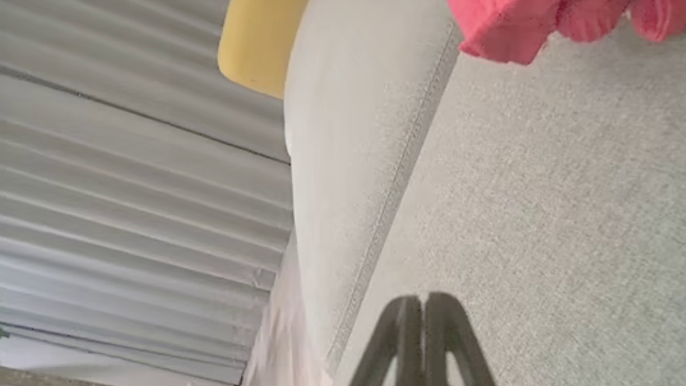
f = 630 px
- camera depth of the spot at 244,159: 4.1 m
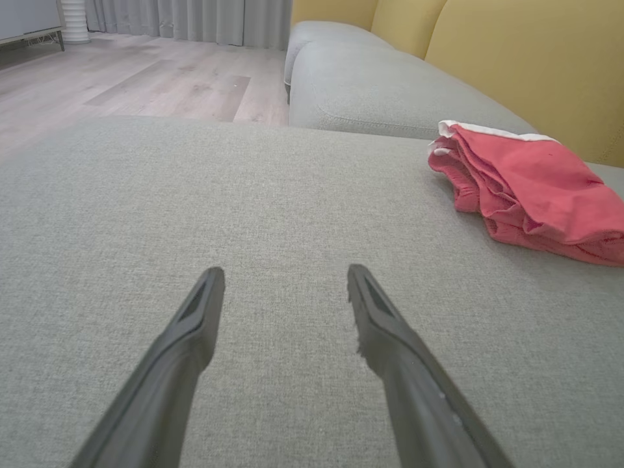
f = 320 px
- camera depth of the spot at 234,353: 0.2 m
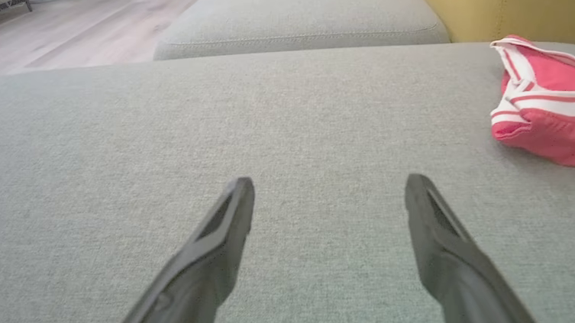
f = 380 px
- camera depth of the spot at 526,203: 0.2 m
